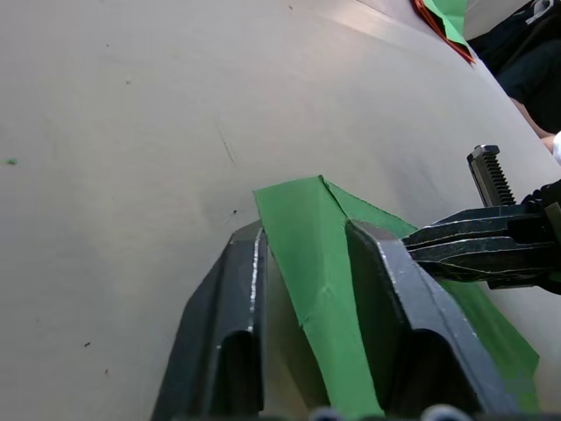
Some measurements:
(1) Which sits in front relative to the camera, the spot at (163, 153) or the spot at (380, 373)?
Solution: spot at (380, 373)
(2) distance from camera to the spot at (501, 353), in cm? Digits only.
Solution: 18.1
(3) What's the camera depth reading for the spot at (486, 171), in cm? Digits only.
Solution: 20.4
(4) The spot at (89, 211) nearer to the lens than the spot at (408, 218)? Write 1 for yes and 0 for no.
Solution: 1
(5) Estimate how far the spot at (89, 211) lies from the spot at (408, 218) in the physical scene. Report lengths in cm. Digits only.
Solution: 15.9
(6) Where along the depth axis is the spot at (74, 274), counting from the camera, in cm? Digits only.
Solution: 9.2
